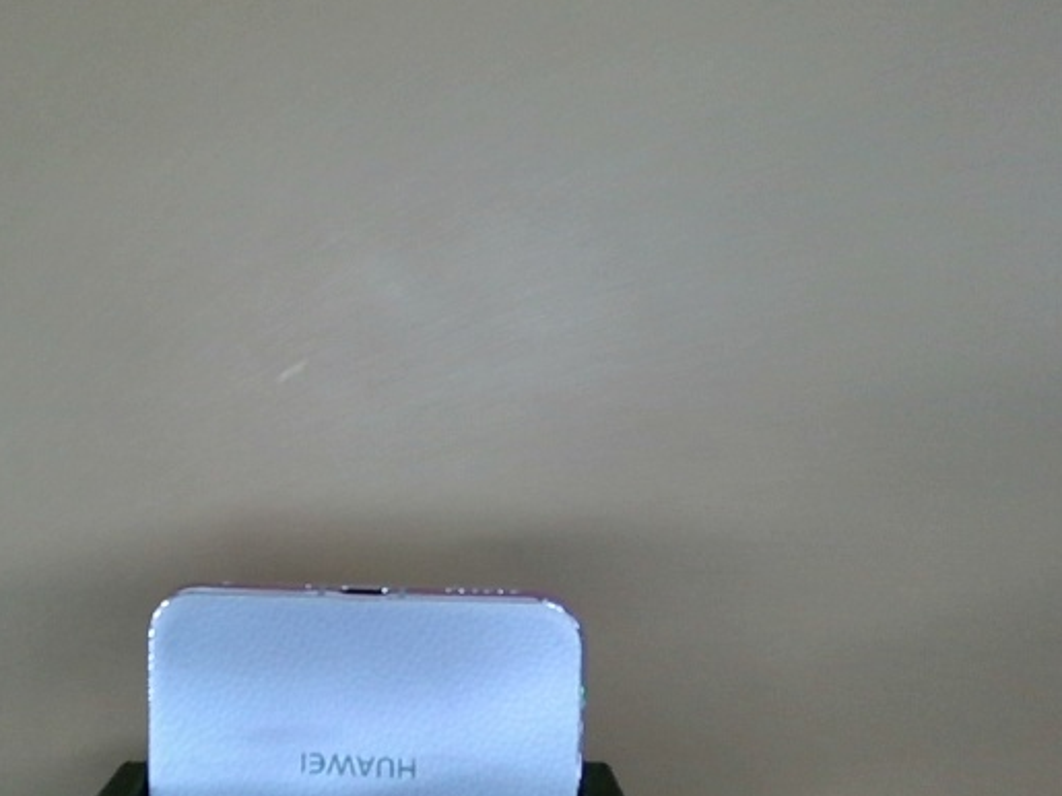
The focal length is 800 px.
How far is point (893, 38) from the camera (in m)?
0.20
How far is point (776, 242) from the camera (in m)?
0.20
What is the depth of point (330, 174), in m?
0.20
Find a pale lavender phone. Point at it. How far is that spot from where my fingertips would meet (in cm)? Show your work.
Where the fingertips would meet: pixel (364, 791), depth ≈ 16.4 cm
Pale lavender phone: pixel (363, 764), depth ≈ 14.1 cm
Ahead = object depth - fingertip depth = 14.1 - 16.4 = -2.3 cm
Right of the fingertips ≈ 0.1 cm
Down from the fingertips ≈ -1.4 cm
Straight-line distance = sqrt(ahead^2 + right^2 + down^2) = sqrt((-2.3)^2 + 0.1^2 + (-1.4)^2) = 2.7 cm
